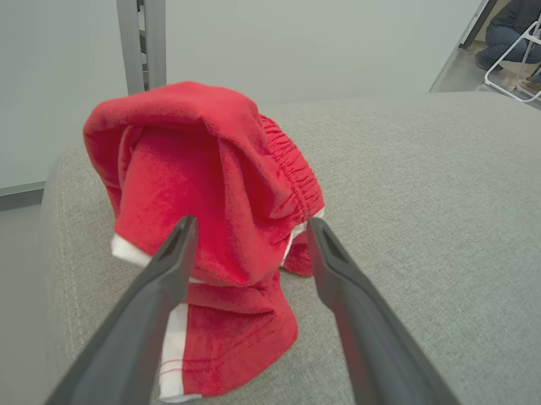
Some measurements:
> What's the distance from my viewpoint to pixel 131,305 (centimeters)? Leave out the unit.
6.7
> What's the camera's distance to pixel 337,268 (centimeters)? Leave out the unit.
8.4
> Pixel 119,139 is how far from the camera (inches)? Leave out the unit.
4.9
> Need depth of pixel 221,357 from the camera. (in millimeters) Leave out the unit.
148
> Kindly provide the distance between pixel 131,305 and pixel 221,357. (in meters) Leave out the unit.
0.100
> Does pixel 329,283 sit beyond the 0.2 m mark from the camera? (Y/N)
N
